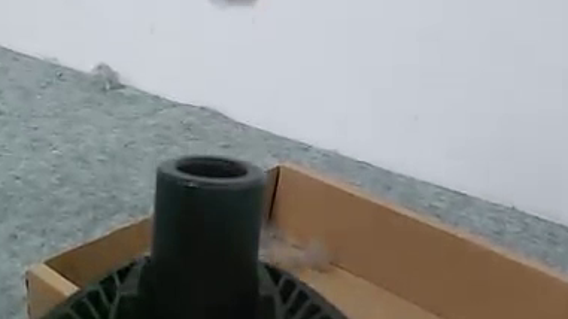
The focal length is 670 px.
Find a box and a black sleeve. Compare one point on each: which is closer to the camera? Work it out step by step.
Box: pixel (465, 272), depth ≈ 30.1 cm
Black sleeve: pixel (206, 264), depth ≈ 10.7 cm
Compare the depths: 10.7 < 30.1
Closer: black sleeve
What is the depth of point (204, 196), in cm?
10.4
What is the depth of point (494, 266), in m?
0.293
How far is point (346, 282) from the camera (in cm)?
32.9
